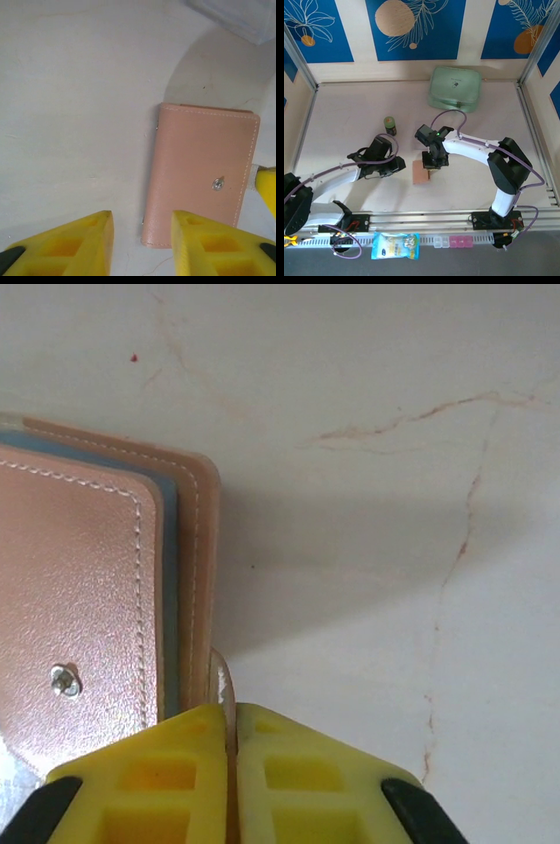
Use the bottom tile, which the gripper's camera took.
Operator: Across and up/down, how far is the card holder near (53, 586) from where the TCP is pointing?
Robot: Left 0.038 metres, up 0.024 metres.
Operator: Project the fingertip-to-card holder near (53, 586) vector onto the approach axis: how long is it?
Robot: Roughly 0.016 metres.
